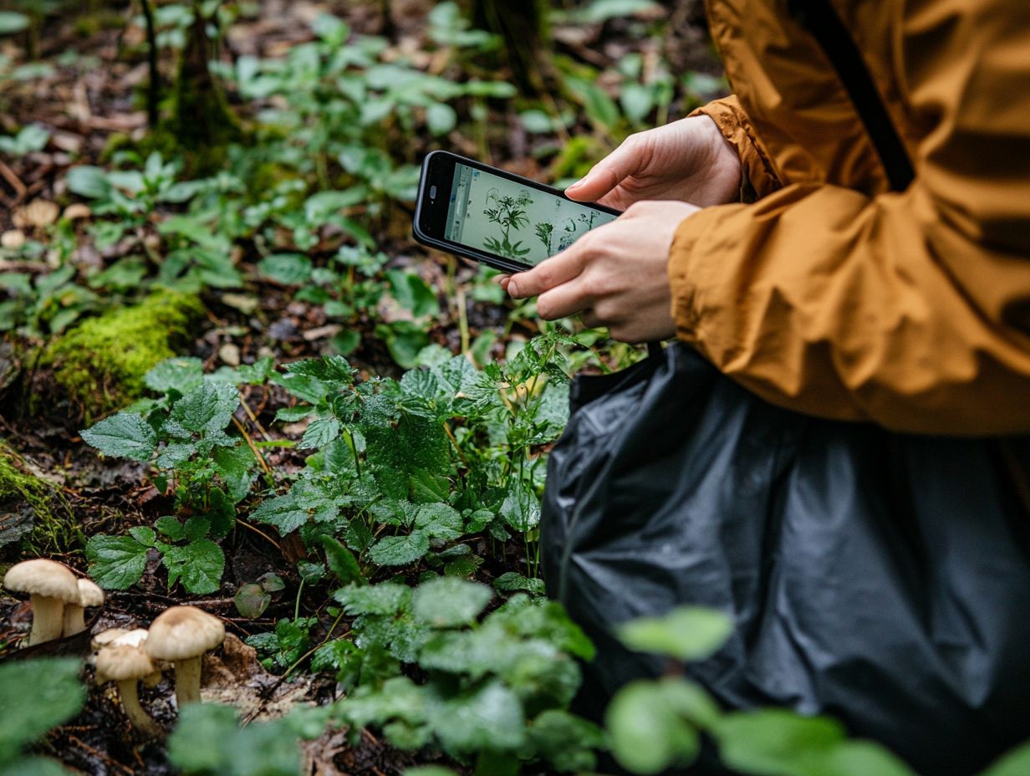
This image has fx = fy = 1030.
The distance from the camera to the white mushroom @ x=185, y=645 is 58 centimeters.
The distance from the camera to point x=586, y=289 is 63 centimeters.
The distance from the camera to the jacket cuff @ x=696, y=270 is 57 centimeters.
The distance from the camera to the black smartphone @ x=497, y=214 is 74 centimeters.
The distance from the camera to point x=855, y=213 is 57 centimeters.
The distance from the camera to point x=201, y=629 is 59 centimeters.
